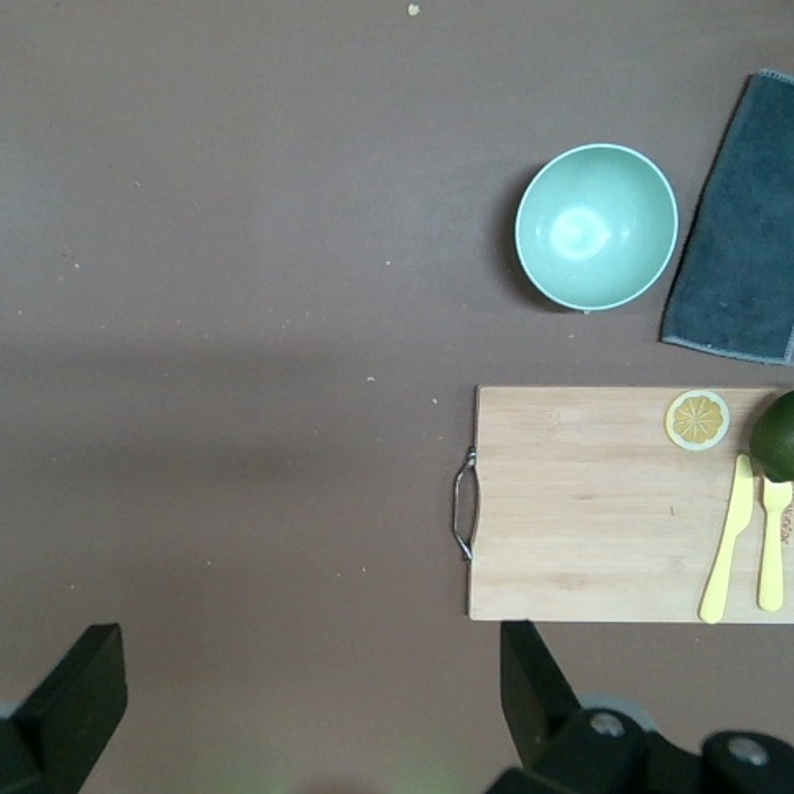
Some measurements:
**Question:** Which way should a virtual pan shift the view, left or right, so that the cutting board at (601, 516) drifts toward the edge?
a: left
b: right
**Answer:** a

**Question:** Scanning the photo from its left edge to its right, does the centre come before or after the cutting board at (601, 516)?
a: after
b: before
**Answer:** b

